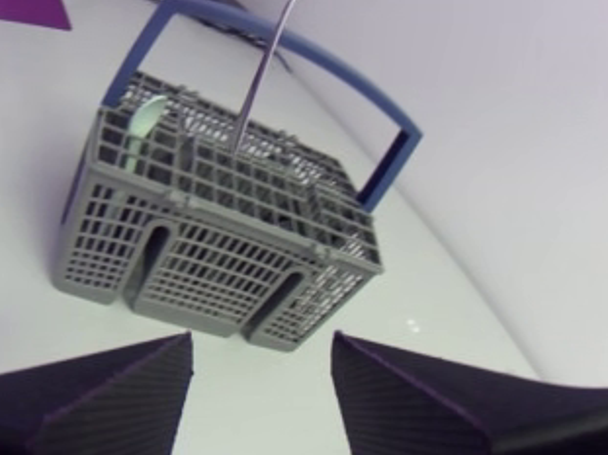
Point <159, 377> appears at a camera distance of ten centimetres.
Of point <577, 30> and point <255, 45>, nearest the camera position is point <577, 30>.
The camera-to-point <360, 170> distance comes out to eighty centimetres.
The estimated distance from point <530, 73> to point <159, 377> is seventy-seven centimetres.
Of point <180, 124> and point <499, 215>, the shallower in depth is point <180, 124>.
